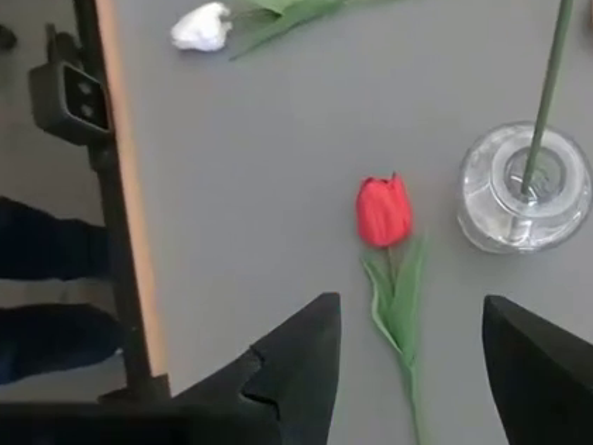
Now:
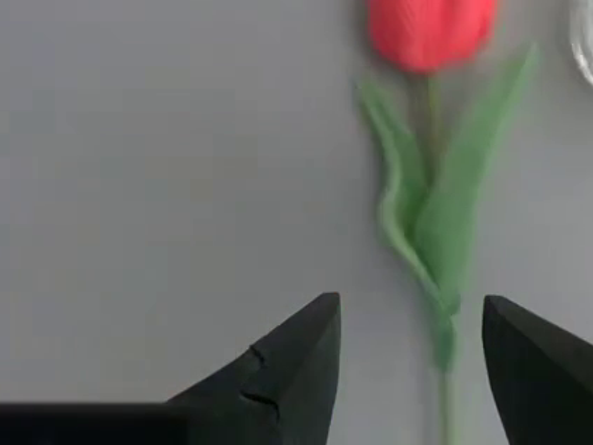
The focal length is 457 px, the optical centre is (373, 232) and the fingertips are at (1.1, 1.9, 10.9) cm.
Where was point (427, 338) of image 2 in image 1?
[399, 378]
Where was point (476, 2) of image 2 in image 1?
[402, 210]
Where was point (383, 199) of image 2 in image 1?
[372, 305]
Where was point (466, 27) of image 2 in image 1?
[396, 225]
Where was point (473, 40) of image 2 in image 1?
[402, 230]
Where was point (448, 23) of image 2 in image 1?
[388, 223]
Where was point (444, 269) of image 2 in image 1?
[404, 340]
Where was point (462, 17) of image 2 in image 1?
[397, 217]
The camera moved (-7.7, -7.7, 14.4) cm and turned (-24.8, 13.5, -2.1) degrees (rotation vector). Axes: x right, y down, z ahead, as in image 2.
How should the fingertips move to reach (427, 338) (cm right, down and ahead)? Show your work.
In image 1: (399, 378)
Lens distortion: small
With the camera's turn undone = (399, 378) rotated by (24.8, -13.5, 2.1) degrees = (288, 174)
Parallax in y = 174 - 338 = -164 px
Pixels from centre = 174 - 232 = -58 px
Depth = (focal length * move down - pixels from centre * move ahead) / parallax = (457 * (-7.7) - (-58) * 14.4) / (-164) = (-3518.9 - (-835.2)) / (-164) = -2683.7 / (-164) = 16.4 cm
Right of the camera = (x - centre x) * depth / focal length = (427 - 373) * 16.4 / 457 = 1.9 cm
Down from the camera = (y - centre y) * depth / focal length = (338 - 232) * 16.4 / 457 = 3.8 cm
From the fingertips = (right, down, depth) - fingertips = (1.9, 3.8, 16.4) - (1.1, 1.9, 10.9) = (0.8, 1.9, 5.5) cm
Between the fingers? no
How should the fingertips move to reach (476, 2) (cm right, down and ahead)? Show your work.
In image 1: (402, 210)
Lens distortion: small
With the camera's turn undone = (402, 210) rotated by (24.8, -13.5, 2.1) degrees = (293, -10)
Parallax in x = 293 - 476 = -183 px
Pixels from centre = 293 - 373 = -80 px
Depth = (focal length * move right - pixels from centre * move ahead) / parallax = (457 * (-7.7) - (-80) * 14.4) / (-183) = (-3518.9 - (-1152)) / (-183) = -2366.9 / (-183) = 12.9 cm
Right of the camera = (x - centre x) * depth / focal length = (476 - 373) * 12.9 / 457 = 2.9 cm
Down from the camera = (y - centre y) * depth / focal length = (2 - 232) * 12.9 / 457 = -6.5 cm
From the fingertips = (right, down, depth) - fingertips = (2.9, -6.5, 12.9) - (1.1, 1.9, 10.9) = (1.8, -8.4, 2.0) cm
Between the fingers? no
